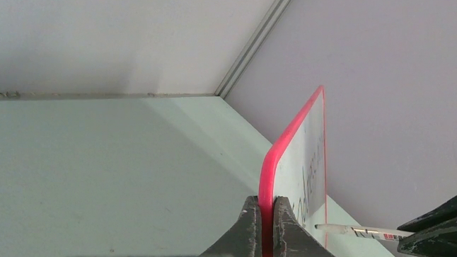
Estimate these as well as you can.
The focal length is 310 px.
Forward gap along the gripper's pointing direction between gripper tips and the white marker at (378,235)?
5 cm

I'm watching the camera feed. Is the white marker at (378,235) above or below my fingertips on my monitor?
below

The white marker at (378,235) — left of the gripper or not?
no

